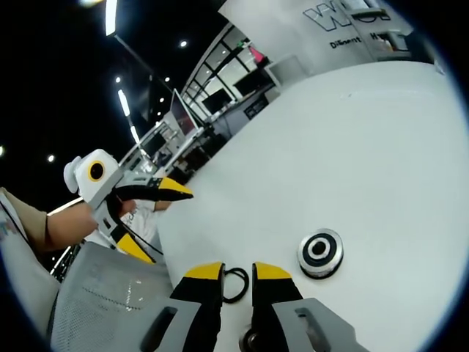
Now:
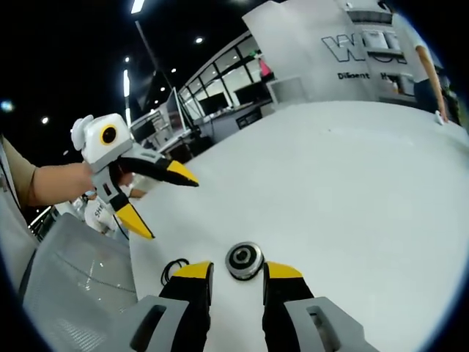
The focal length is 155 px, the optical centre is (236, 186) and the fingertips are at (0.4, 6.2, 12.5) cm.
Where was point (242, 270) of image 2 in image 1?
[320, 267]
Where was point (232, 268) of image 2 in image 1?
[307, 264]
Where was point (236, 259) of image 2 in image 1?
[312, 253]
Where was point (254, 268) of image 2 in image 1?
[335, 261]
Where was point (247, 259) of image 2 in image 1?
[326, 253]
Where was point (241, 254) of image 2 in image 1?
[318, 247]
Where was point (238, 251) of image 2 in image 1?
[313, 243]
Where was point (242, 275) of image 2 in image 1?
[318, 272]
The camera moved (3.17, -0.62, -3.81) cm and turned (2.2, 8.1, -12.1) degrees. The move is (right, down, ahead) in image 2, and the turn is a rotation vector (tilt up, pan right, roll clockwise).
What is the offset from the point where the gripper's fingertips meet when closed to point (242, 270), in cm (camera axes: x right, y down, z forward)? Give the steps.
Same point in image 1: (320, 267)
Lens distortion: too large to triangulate
Depth ≈ 14.2 cm
Right of the camera ≈ 0.6 cm
Down from the camera ≈ 8.5 cm
Offset = (right, down, depth) - fingertips = (0.6, 8.5, 14.2) - (0.4, 6.2, 12.5) = (0.2, 2.3, 1.7) cm
Between the fingers? no
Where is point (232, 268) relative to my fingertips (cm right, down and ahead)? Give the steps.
Same point in image 1: (307, 264)
Lens distortion: too large to triangulate
Depth ≈ 14.8 cm
Right of the camera ≈ -0.4 cm
Down from the camera ≈ 8.6 cm
Offset = (right, down, depth) - fingertips = (-0.4, 8.6, 14.8) - (0.4, 6.2, 12.5) = (-0.8, 2.4, 2.3) cm
Between the fingers? no
